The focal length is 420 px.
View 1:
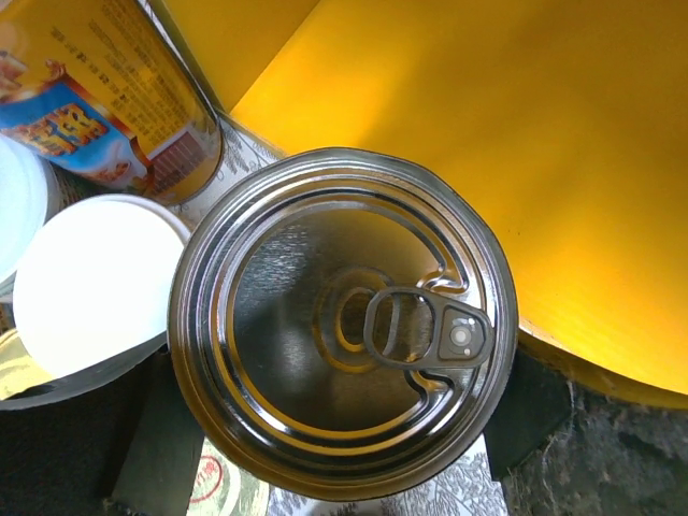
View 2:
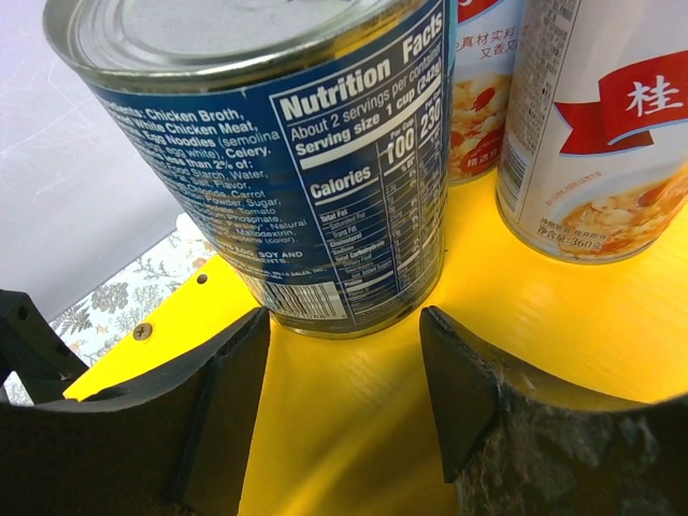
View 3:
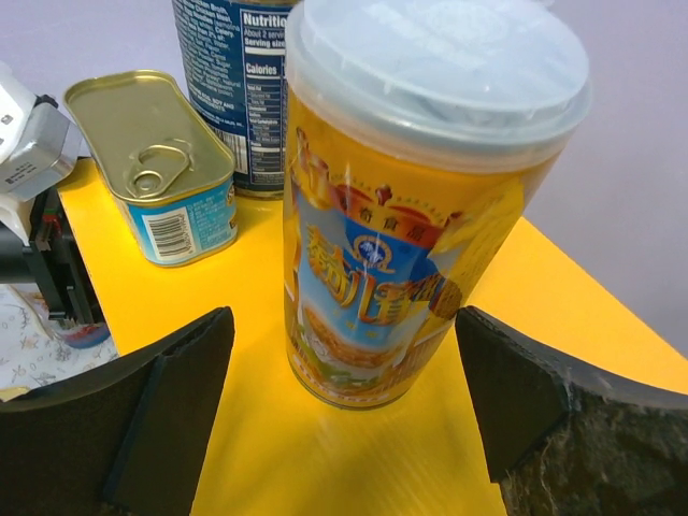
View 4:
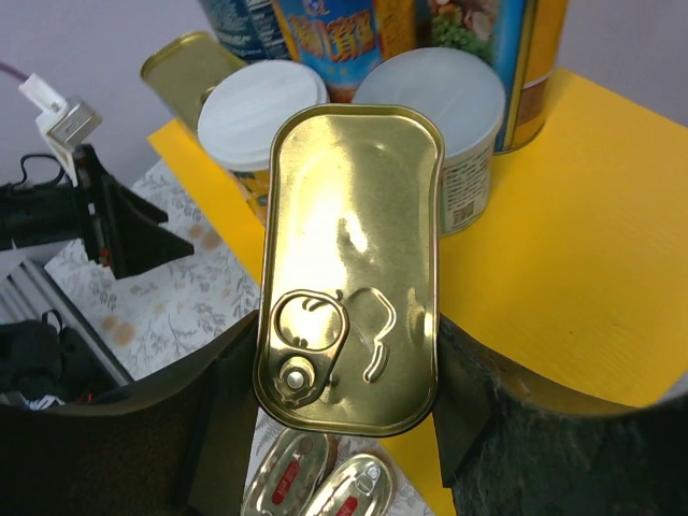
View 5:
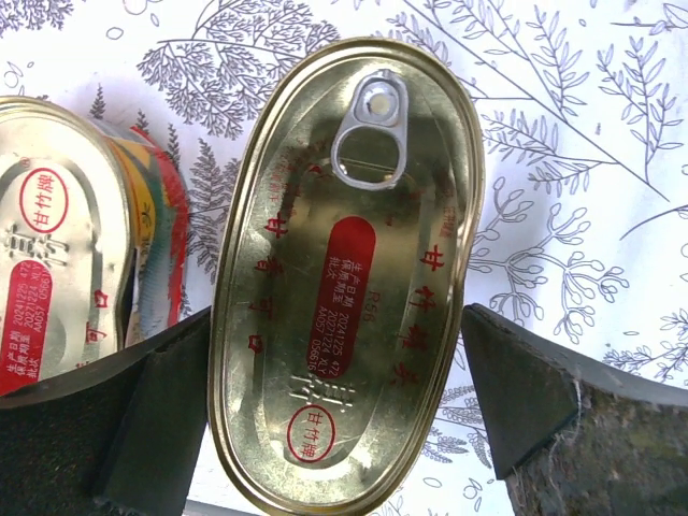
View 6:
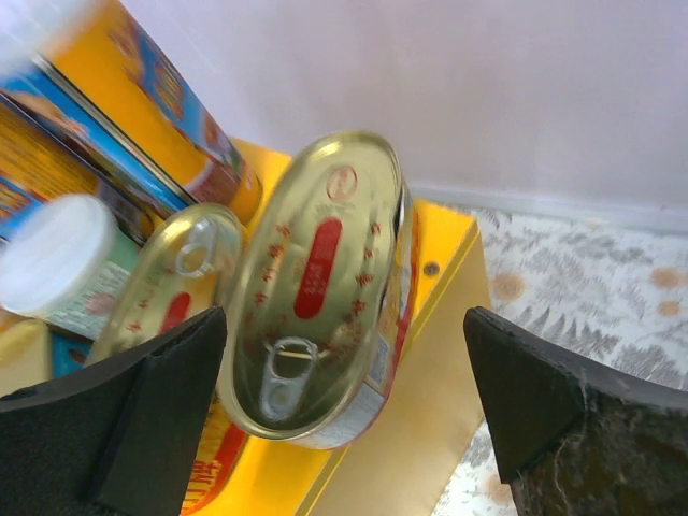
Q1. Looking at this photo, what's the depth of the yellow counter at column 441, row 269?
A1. approximately 0.208 metres

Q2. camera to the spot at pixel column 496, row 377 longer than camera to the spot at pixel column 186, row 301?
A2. no

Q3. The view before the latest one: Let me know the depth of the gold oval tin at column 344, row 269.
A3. approximately 0.117 metres

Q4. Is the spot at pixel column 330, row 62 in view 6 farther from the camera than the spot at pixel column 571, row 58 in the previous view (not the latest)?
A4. yes

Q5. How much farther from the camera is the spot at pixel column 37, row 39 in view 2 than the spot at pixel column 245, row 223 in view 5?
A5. 0.348 metres

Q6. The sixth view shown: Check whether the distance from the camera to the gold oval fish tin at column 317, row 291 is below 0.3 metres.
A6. yes

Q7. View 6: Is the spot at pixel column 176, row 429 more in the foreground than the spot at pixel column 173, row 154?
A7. yes

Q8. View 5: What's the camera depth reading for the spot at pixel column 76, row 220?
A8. approximately 0.125 metres

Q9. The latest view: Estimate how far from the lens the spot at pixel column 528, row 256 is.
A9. approximately 0.560 metres

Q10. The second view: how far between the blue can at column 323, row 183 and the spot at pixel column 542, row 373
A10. approximately 0.060 metres

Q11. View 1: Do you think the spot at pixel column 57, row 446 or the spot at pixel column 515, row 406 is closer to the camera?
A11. the spot at pixel column 57, row 446

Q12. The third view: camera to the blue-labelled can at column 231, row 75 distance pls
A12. approximately 0.175 metres

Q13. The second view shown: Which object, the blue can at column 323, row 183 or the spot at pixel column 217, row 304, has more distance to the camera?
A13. the spot at pixel column 217, row 304

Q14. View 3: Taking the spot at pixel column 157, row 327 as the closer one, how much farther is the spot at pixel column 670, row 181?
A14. approximately 0.259 metres

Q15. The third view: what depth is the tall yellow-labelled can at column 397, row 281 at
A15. approximately 0.108 metres

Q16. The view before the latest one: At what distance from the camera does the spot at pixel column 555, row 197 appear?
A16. approximately 0.158 metres

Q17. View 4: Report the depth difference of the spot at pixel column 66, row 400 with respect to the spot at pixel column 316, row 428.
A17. approximately 0.480 metres

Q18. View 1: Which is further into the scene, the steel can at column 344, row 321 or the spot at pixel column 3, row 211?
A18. the spot at pixel column 3, row 211

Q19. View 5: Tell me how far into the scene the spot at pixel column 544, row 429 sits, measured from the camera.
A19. approximately 0.089 metres

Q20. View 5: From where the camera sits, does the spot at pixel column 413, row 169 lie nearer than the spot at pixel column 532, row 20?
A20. yes

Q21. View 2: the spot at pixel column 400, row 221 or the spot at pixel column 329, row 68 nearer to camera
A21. the spot at pixel column 329, row 68

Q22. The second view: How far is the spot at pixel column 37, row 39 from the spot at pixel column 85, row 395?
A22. approximately 0.490 metres

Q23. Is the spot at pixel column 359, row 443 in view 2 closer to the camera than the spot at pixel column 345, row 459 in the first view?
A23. no

